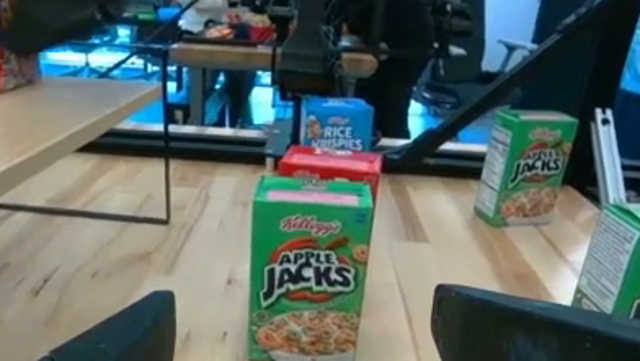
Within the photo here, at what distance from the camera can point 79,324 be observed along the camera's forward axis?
1.220 ft

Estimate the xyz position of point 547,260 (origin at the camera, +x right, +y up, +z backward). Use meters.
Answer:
(0.222, -0.080, -0.548)

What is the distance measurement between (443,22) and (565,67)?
4.322 ft

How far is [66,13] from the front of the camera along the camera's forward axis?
15.02 inches

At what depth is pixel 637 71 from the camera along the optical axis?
306.0 centimetres

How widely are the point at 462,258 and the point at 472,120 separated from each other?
280mm

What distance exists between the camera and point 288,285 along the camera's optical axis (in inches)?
13.12

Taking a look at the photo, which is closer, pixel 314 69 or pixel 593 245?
pixel 593 245

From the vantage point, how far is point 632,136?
121.35 inches

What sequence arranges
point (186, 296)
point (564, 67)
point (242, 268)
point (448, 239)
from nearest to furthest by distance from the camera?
1. point (186, 296)
2. point (242, 268)
3. point (448, 239)
4. point (564, 67)

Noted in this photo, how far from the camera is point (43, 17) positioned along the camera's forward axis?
1.257ft

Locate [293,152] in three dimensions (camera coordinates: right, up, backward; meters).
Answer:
(-0.022, 0.020, -0.400)

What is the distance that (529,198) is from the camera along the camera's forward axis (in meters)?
0.623

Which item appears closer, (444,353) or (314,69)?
(444,353)

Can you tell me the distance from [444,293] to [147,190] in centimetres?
58.6

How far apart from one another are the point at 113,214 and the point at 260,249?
30.2 centimetres

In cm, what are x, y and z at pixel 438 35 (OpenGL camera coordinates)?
(42.0, 52.4, -203.4)

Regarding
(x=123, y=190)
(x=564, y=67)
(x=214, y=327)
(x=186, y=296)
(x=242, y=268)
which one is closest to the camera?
(x=214, y=327)

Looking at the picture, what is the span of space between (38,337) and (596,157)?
2.269 ft

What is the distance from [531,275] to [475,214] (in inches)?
5.71

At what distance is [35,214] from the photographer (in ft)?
1.795

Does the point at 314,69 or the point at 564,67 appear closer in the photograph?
the point at 314,69

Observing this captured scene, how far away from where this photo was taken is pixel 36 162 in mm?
281
